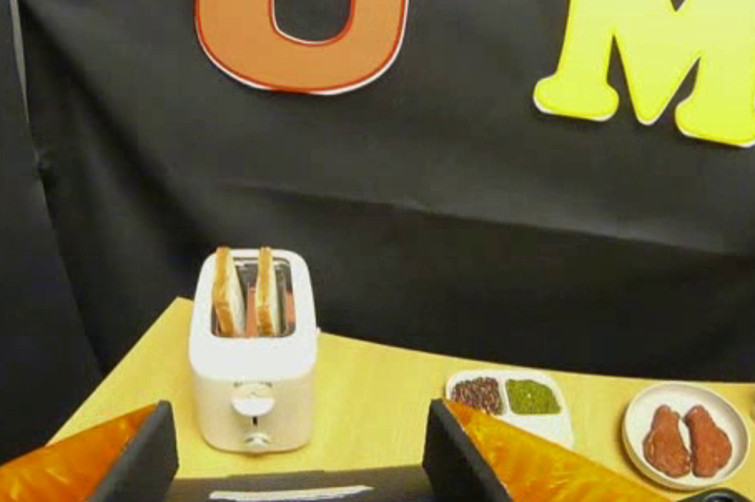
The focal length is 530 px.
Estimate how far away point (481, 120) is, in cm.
62.3
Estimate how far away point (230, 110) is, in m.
0.680
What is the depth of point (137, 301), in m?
0.844
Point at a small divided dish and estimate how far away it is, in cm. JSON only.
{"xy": [506, 396], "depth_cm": 55.6}
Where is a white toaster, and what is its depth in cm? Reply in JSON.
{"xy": [255, 351], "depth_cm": 42.2}
